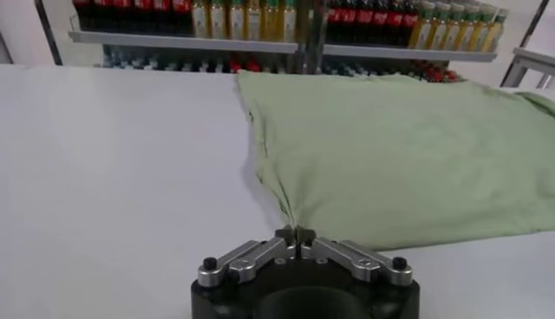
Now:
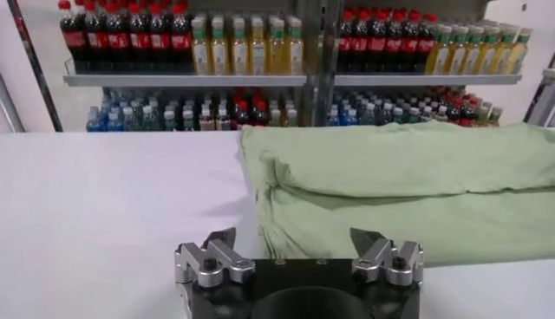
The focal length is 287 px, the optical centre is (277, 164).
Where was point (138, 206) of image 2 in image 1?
[158, 113]
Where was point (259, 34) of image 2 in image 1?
[255, 1]
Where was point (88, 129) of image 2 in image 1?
hidden
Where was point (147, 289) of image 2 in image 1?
[172, 152]
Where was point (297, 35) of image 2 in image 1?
[291, 4]
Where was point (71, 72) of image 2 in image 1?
[76, 28]
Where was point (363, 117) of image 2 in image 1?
hidden
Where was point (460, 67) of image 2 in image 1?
[440, 43]
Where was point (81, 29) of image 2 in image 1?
out of view
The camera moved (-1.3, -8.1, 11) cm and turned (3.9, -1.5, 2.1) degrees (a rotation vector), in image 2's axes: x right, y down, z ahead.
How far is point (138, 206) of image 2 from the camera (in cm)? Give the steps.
Match in image 1: (158, 113)
Lens distortion: small
With the camera's turn undone = (158, 113) rotated by (-3.9, 1.5, -2.1) degrees = (166, 138)
Shift in y = 138 - 206 = -68 px
Pixels from centre = 138 - 164 = -26 px
Depth = (focal length * move down - pixels from centre * move ahead) / shift = (287 * (-8.1) - (-26) * 11) / (-68) = (-2324.7 - (-286)) / (-68) = -2038.7 / (-68) = 30.0 cm
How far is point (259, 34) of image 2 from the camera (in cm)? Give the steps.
Match in image 1: (255, 1)
Lens distortion: small
With the camera's turn undone = (255, 1) rotated by (-3.9, 1.5, -2.1) degrees = (258, 27)
Shift in y = 27 - 34 = -7 px, too small to triangulate
Depth ~ 105.0 cm
